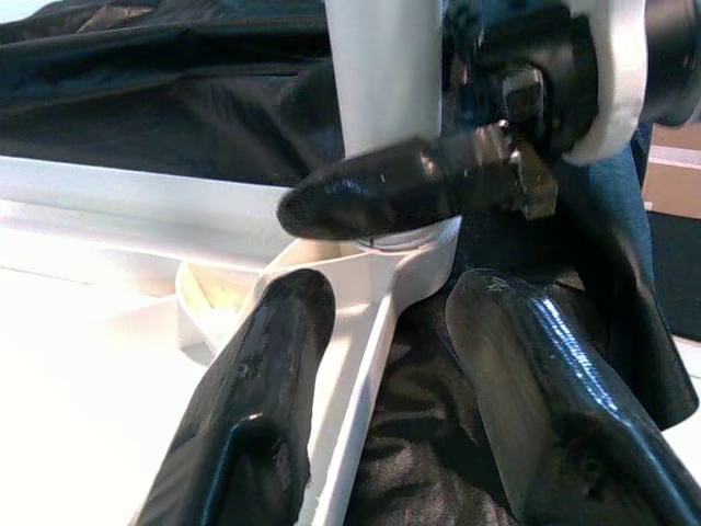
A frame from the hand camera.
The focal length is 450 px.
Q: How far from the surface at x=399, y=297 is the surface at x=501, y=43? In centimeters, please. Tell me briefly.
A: Around 10.0 centimetres, point to point.
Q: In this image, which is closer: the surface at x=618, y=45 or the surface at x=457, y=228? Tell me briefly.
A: The surface at x=618, y=45.
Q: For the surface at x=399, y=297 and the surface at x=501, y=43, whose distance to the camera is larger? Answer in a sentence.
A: The surface at x=399, y=297, it's more distant.
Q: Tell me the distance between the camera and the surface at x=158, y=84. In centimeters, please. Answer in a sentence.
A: The camera is 35.5 centimetres from the surface at x=158, y=84.
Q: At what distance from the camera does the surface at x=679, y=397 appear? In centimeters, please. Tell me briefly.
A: About 17.4 centimetres from the camera.
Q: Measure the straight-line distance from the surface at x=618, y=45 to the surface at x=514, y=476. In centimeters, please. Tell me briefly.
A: Approximately 10.8 centimetres.
